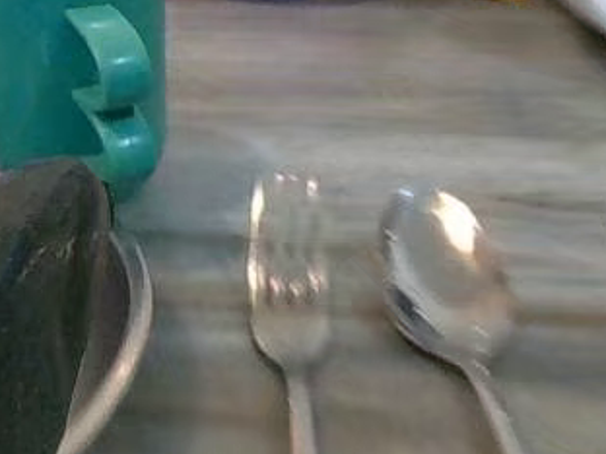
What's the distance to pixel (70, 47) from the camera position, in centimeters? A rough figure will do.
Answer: approx. 24 cm
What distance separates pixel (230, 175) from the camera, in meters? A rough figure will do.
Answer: approx. 0.32 m
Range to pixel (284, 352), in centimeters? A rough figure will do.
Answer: approx. 23 cm
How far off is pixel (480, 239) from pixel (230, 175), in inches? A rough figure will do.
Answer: approx. 4 in
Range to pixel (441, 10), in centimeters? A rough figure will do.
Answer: approx. 54 cm
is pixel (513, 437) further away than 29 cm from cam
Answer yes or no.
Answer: no
